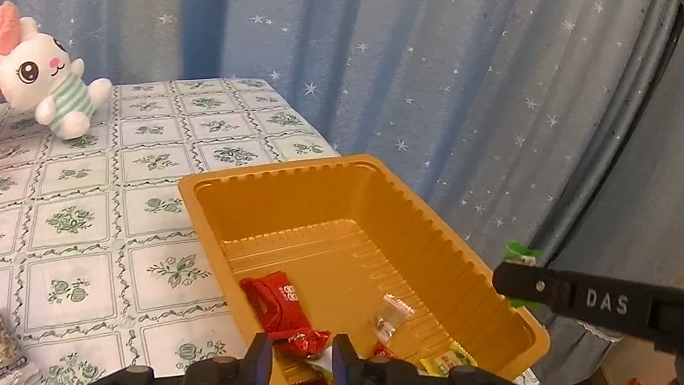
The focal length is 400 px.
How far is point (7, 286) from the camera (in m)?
0.270
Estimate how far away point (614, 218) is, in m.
0.818
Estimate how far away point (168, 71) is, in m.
0.622
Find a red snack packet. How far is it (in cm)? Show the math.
Location: (272, 295)
Edge pixels: (257, 278), (314, 355)
Apparent span = √((314 - 257)² + (355 - 278)²) = 96 px
Real span ≈ 7.4 cm
Distance from the camera = focal length × real span / apparent span = 400 × 7.4 / 96 = 30.8 cm
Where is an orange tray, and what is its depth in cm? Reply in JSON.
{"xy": [348, 233], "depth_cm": 40.8}
